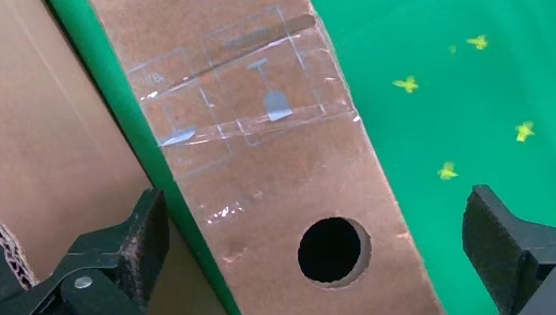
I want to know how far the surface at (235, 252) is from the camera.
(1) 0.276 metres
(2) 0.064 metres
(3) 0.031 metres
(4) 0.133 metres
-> 4
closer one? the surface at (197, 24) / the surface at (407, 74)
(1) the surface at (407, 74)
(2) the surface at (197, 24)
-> 2
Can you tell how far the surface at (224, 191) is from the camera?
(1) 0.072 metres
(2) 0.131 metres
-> 2
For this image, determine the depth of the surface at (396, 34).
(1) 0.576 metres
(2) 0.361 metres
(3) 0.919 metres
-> 2
